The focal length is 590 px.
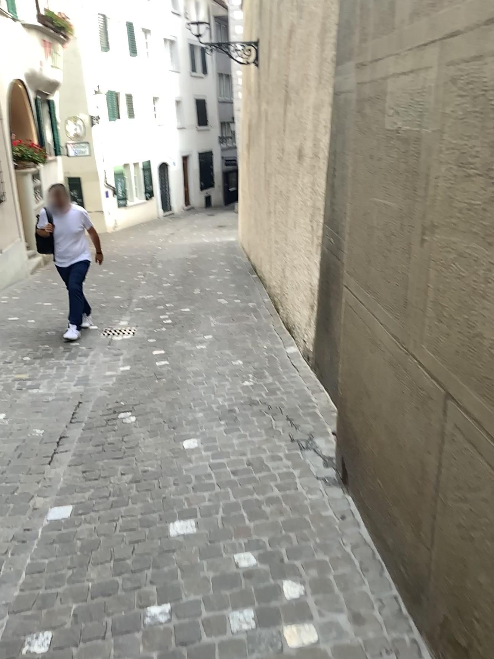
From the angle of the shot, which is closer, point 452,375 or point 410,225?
point 452,375

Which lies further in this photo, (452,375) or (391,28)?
(391,28)

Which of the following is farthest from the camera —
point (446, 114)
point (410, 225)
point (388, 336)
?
point (388, 336)

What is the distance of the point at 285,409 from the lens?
3.79 m

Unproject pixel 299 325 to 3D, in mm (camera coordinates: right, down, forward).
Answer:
(433, -32, 4856)

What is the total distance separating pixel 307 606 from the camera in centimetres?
205

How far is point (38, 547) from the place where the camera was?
98.9 inches

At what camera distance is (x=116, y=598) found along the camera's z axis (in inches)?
85.3

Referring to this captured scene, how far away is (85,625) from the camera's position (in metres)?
2.04

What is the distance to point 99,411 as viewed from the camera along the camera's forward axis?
402cm

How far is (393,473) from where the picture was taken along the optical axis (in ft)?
6.78

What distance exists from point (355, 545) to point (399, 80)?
5.61ft

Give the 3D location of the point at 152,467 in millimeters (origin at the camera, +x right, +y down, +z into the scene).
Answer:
(-502, 731, 3150)

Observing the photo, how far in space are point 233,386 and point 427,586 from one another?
2600 millimetres

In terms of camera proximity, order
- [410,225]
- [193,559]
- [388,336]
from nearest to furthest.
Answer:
[410,225] < [388,336] < [193,559]

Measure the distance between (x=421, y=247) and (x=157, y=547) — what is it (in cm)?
161

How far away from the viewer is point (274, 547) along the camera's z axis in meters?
2.37

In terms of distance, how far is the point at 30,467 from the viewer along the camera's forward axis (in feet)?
10.7

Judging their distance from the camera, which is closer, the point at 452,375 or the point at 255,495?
the point at 452,375

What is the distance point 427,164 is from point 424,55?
30 cm

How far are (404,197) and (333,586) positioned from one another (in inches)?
54.3

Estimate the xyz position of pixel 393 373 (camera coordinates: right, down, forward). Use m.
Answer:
(0.50, 0.15, 2.02)

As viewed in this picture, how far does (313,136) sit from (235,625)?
330cm
